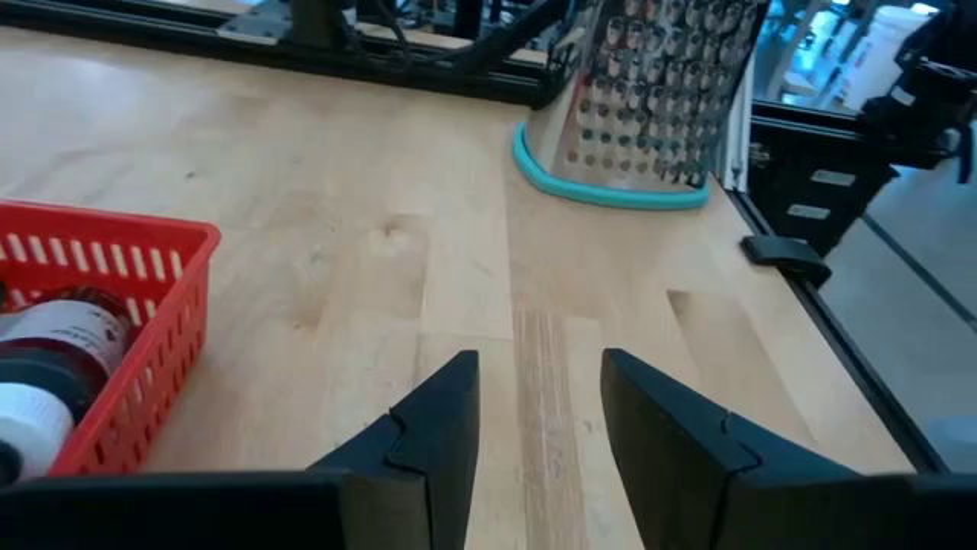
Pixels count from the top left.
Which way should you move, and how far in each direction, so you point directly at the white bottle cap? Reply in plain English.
Shift it 118 millimetres left and 14 millimetres down.

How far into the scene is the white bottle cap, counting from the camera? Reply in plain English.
Maybe 116 millimetres.

